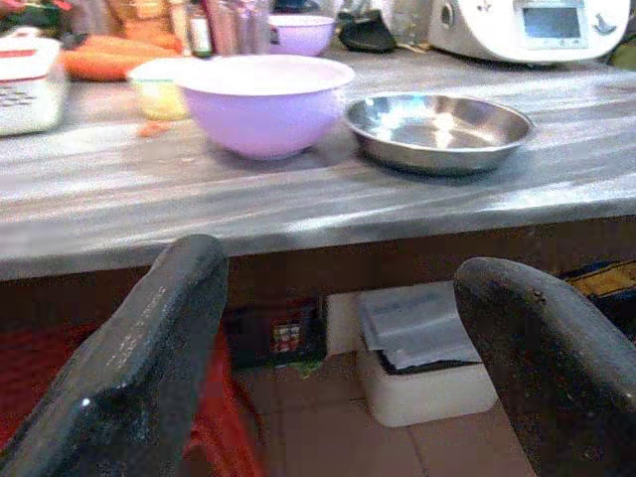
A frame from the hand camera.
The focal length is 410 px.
Estimate the true distance between the spot at pixel 39,60 and the spot at pixel 577,133.
Around 52.7 cm
Distance of the spot at pixel 39,60 from the lens?
Around 39.6 cm
In terms of depth, which comes first from the camera: the spot at pixel 577,133 or the spot at pixel 13,214?
The spot at pixel 13,214
Please verify whether the lens is less than 40 cm from the spot at pixel 220,191. Yes or no?
Yes
